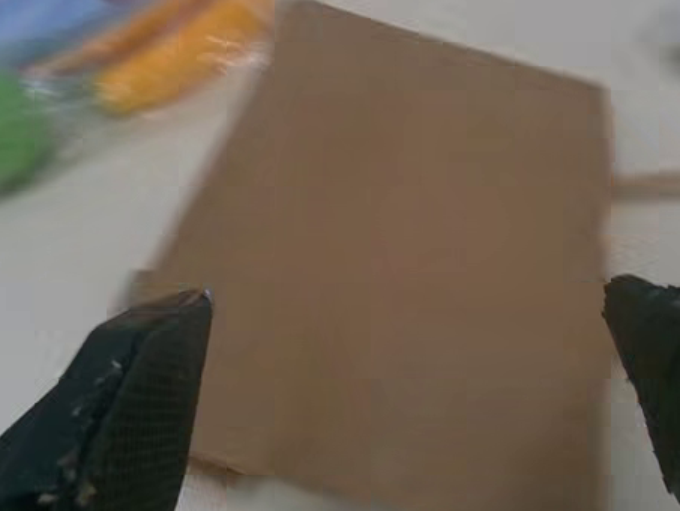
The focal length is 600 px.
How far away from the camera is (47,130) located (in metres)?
0.361

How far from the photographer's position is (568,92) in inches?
10.27

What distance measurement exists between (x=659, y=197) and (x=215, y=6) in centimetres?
31.9

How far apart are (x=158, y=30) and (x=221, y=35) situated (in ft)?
0.134

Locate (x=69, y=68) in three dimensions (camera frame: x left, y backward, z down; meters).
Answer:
(0.168, -0.377, -0.117)

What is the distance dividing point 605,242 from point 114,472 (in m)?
0.197

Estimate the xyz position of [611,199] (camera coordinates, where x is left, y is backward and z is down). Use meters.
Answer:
(-0.110, -0.233, -0.023)

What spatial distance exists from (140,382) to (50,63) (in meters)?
0.370

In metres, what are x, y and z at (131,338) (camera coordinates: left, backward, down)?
(0.025, -0.073, 0.010)

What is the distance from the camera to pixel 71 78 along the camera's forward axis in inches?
14.72

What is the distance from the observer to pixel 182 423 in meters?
0.086

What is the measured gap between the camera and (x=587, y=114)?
0.255 metres

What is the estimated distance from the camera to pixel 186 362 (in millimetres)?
89

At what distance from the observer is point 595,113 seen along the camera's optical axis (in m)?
0.258

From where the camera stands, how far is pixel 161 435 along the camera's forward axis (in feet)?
0.253

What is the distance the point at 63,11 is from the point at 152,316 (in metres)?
0.401

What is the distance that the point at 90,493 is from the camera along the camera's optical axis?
0.060m

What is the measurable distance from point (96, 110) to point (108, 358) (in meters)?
0.351
